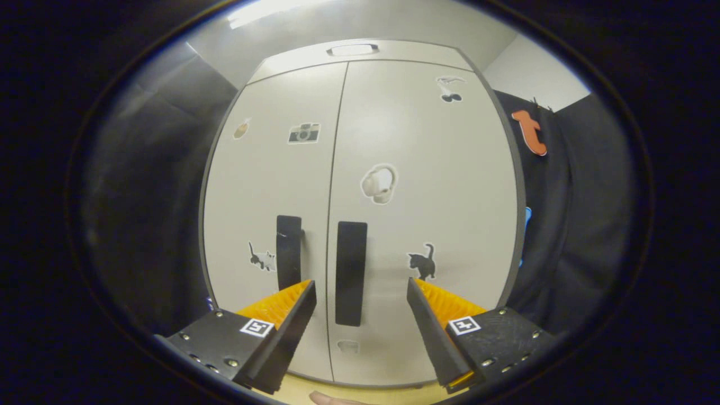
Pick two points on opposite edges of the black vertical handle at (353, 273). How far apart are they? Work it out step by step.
Real size ~ 2.9 cm
Opposite edges: (335, 273), (364, 274)
Apparent size = sqrt((364 - 335)**2 + (274 - 273)**2) = 29 px
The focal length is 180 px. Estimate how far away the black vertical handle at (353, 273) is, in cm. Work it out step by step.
Depth = focal length * real size / apparent size = 180 * 2.9 / 29 = 18.0 cm
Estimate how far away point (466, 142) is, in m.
0.19
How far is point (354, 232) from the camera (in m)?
0.18
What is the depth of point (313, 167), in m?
0.22
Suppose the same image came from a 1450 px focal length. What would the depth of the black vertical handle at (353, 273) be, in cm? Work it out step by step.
Depth = focal length * real size / apparent size = 1450 * 2.9 / 29 = 145.0 cm
